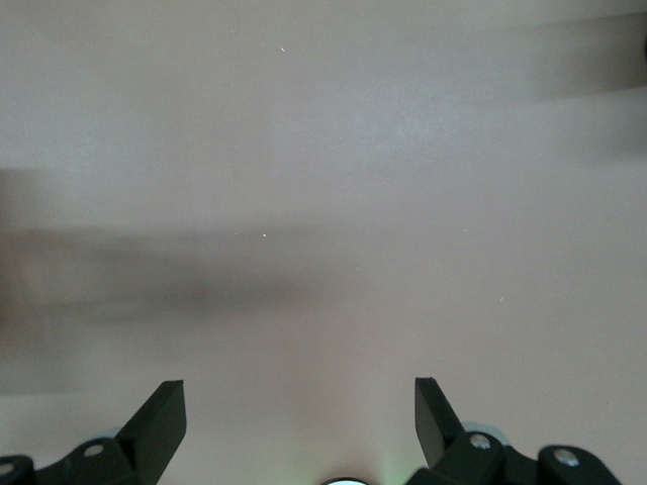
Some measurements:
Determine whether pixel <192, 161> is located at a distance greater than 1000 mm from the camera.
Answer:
Nope
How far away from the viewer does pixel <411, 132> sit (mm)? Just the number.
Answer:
579
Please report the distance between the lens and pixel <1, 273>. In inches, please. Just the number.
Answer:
25.4
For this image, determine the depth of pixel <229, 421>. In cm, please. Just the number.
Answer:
68.0
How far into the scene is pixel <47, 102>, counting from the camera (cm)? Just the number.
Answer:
59.1
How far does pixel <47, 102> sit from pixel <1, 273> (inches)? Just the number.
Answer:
11.6
